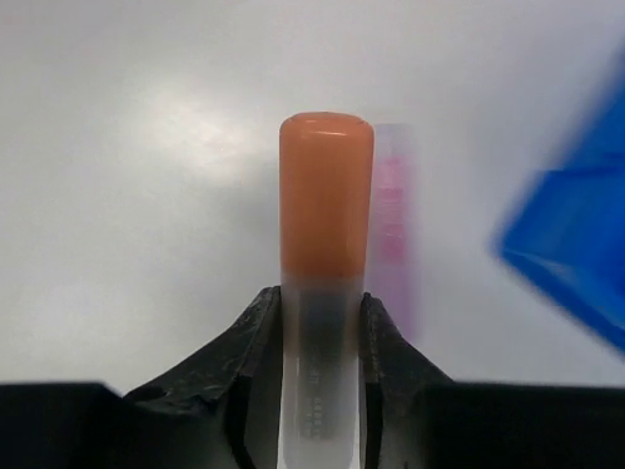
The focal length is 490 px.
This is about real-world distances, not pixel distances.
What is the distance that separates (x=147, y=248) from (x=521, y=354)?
227mm

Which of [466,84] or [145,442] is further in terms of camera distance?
[466,84]

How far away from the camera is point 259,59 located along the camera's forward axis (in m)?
0.264

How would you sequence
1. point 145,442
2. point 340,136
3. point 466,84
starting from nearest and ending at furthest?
point 145,442 → point 340,136 → point 466,84

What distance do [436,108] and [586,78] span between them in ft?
0.316

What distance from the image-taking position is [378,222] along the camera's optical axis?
0.863ft

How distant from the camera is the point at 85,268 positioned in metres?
0.262

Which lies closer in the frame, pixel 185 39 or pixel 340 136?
pixel 340 136

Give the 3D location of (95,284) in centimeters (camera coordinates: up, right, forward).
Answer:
(-2.6, -11.3, 26.3)

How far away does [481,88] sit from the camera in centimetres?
27.8

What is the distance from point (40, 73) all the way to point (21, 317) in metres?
0.124

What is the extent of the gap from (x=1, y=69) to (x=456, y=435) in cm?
28.6

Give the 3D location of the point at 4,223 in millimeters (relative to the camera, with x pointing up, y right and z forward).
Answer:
(5, -155, 256)

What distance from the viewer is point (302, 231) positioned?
129 mm

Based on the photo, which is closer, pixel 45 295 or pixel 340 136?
pixel 340 136

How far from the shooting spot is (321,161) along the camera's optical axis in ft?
0.404

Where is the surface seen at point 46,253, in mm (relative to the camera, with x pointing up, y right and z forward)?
(-10, -136, 259)

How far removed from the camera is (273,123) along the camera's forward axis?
267mm

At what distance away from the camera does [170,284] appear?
0.267m

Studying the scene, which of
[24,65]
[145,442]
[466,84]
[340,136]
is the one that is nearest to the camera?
[145,442]

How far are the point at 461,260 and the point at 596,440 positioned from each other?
263 millimetres

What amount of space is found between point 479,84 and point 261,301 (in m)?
0.208

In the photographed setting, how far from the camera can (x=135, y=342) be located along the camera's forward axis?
267 millimetres
